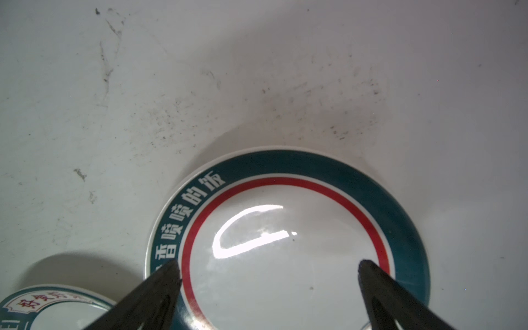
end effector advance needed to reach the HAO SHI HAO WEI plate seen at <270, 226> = 1.4 in
